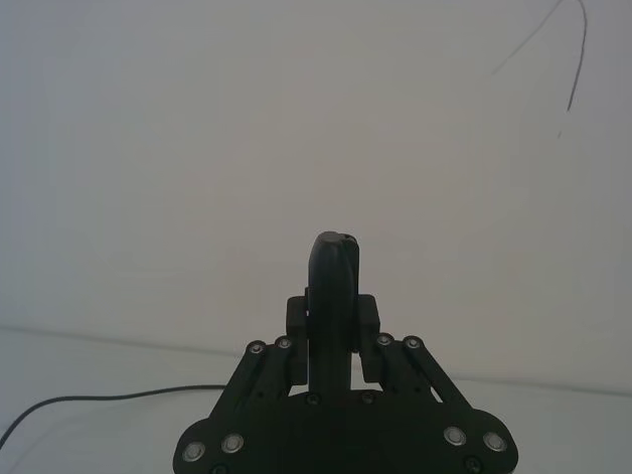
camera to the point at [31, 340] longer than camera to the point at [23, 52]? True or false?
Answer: true
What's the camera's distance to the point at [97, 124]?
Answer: 51.4 cm
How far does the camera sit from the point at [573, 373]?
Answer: 46.4 cm
